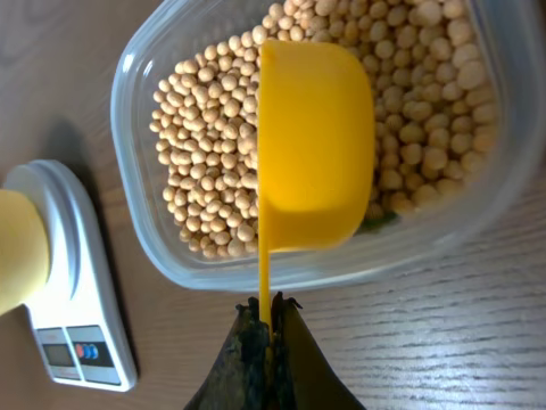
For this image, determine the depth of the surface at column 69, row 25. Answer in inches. Looks like 12.7 in.
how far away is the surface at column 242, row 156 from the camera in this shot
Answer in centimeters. 15.8 cm from the camera.
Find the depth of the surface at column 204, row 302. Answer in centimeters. 25.8 cm or so.
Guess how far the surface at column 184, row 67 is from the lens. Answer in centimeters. Approximately 16.9 cm.
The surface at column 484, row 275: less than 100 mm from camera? no
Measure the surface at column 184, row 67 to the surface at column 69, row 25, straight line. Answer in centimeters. About 23.0 cm.
